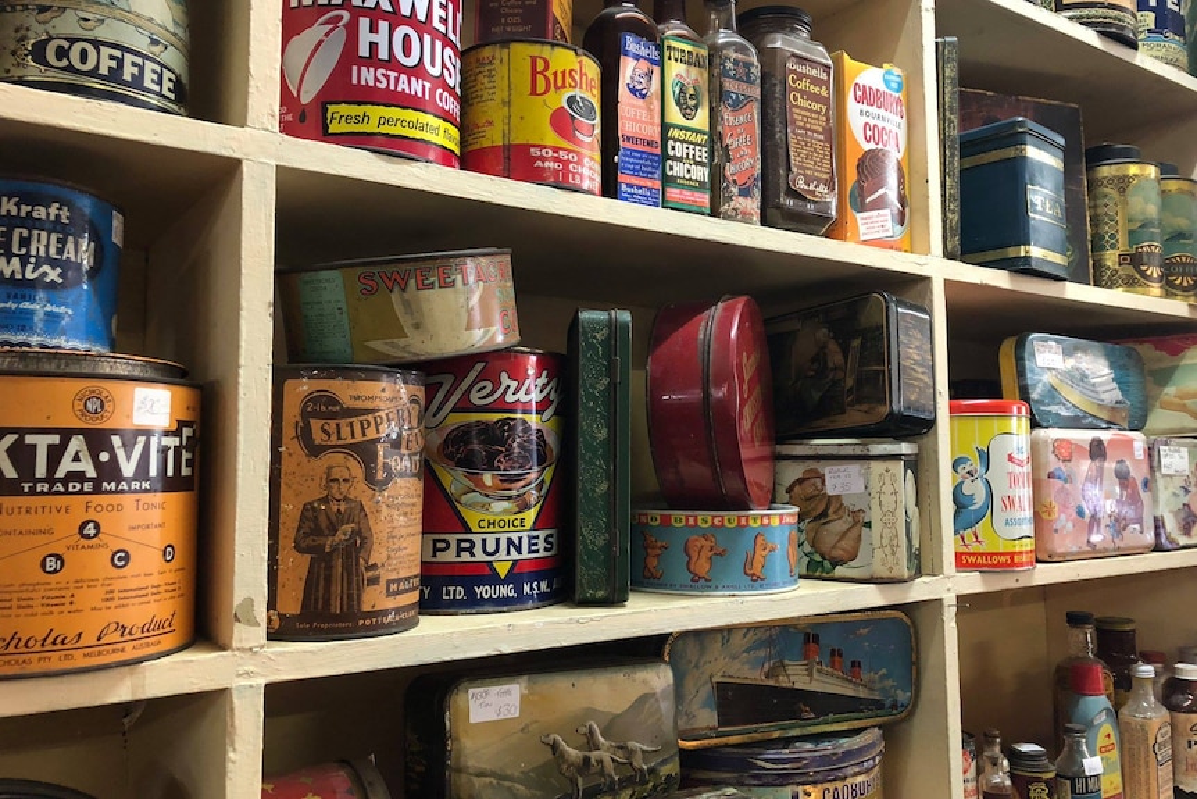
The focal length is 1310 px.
Depth comparison between pixel (x=1057, y=550) and the red oval tin at pixel (x=711, y=405): which is farther?
Answer:
pixel (x=1057, y=550)
Compute the depth of pixel (x=117, y=3) in camera coordinates. Use centimetres.
Answer:
about 69.2 cm
Of the two, pixel (x=861, y=662) and pixel (x=72, y=645), which is closest to the camera?
Answer:
pixel (x=72, y=645)
